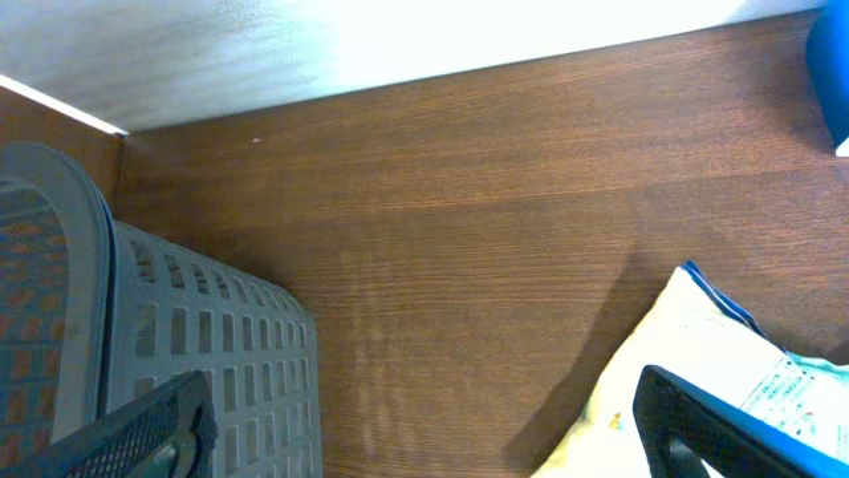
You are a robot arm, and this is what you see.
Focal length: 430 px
To line the gripper up with the grey slotted basket seen at <210, 320>, it needs to move 14.4 cm to the left.
The grey slotted basket seen at <210, 320> appears at a camera distance of 28.7 cm.
